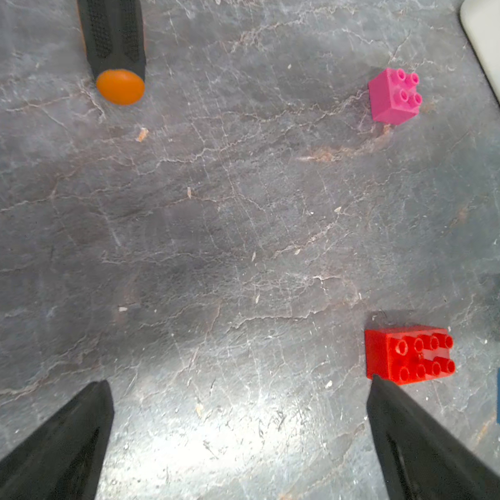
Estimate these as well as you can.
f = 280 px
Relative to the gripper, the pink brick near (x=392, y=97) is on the right.
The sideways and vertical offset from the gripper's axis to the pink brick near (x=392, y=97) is 0.122 m to the right and 0.085 m up.
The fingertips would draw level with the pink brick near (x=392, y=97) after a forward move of 0.178 m.
